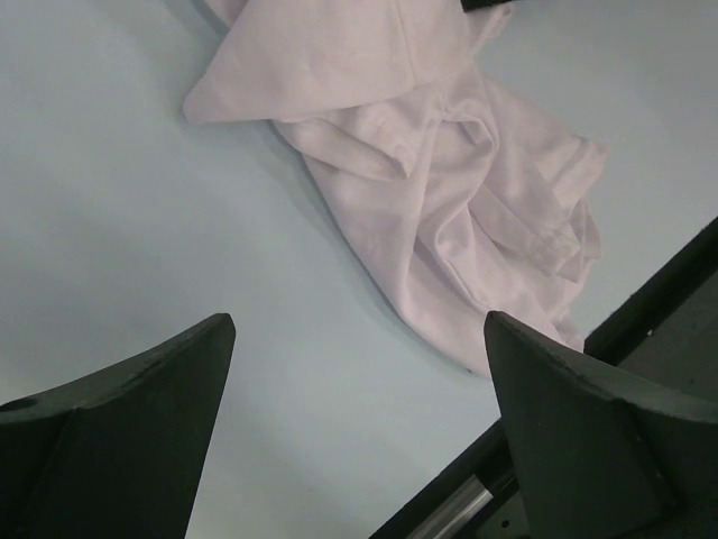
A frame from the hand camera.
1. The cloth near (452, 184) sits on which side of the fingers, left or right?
right
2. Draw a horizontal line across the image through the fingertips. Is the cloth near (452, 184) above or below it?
above
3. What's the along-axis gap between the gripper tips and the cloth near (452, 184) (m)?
0.14 m
